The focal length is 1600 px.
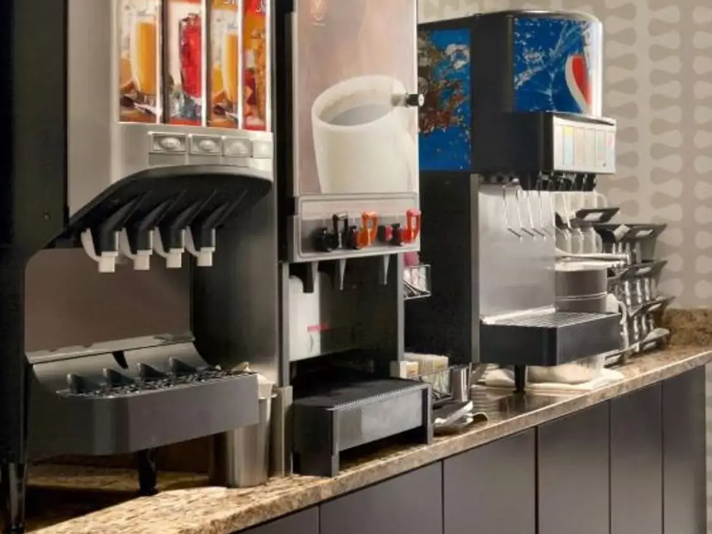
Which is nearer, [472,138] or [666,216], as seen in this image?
[472,138]

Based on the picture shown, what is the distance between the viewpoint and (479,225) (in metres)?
3.44

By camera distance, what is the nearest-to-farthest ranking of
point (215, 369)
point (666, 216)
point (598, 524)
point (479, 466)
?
point (215, 369)
point (479, 466)
point (598, 524)
point (666, 216)

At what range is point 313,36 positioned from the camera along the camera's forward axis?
2594 mm

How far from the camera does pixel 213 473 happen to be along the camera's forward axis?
2547 mm

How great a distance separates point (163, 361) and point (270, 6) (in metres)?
0.57

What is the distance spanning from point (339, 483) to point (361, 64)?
2.31ft

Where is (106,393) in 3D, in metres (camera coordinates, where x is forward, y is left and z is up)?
(2.24, 0.34, -0.17)

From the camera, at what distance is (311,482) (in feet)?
8.39

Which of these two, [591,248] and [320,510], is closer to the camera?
[320,510]

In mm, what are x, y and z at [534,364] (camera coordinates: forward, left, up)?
(3441, -386, -211)

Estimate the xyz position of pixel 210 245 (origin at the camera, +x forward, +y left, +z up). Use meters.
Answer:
(2.48, 0.22, 0.03)

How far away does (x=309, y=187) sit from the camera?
8.49ft

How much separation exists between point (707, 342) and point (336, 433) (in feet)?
6.86

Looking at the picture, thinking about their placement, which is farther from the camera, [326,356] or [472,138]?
[472,138]

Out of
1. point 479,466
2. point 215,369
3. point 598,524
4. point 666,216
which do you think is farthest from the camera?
point 666,216

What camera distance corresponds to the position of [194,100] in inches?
89.0

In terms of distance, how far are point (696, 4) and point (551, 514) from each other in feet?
5.40

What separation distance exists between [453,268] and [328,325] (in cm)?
66

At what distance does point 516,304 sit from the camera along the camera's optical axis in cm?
365

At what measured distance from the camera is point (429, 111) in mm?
3580

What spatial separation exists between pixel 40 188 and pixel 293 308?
64 cm

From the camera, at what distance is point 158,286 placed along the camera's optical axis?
104 inches
